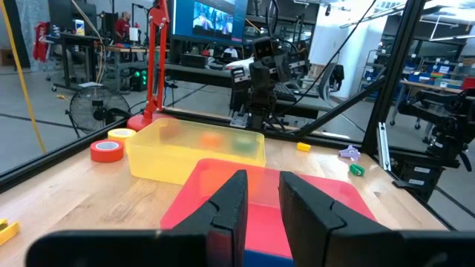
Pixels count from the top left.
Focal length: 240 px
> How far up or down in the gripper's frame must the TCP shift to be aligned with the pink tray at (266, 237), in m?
0.198 meters down.
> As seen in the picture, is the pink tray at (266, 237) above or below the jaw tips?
Below.
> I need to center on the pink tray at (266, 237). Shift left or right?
Right.
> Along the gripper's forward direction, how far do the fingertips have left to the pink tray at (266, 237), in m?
About 0.177 meters.
